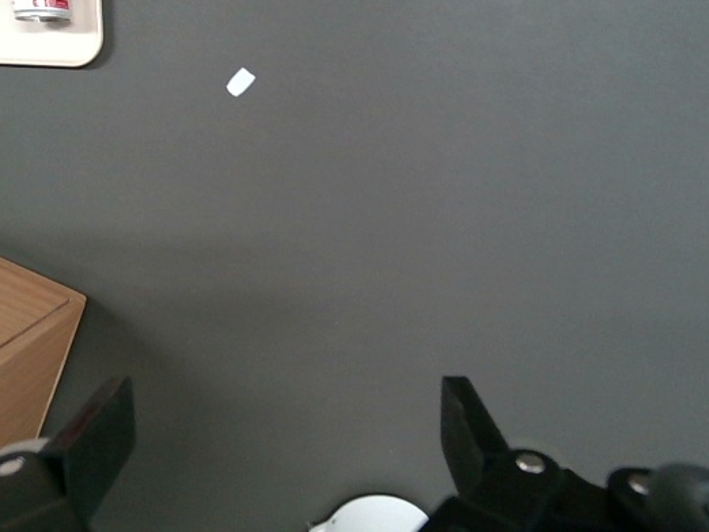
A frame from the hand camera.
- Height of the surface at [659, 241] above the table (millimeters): 0
